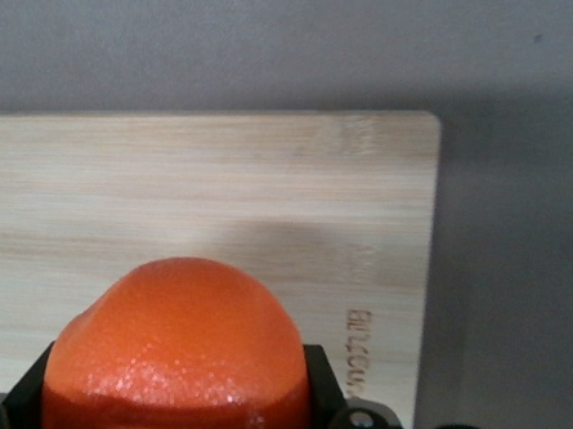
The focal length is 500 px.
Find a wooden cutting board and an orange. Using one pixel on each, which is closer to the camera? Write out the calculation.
Wooden cutting board: pixel (12, 215), depth ~ 23.6 cm
Orange: pixel (175, 392), depth ~ 11.0 cm
Comparison: 11.0 < 23.6
Answer: orange
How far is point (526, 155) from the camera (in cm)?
20.4
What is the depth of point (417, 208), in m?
0.203
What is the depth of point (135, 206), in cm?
22.4
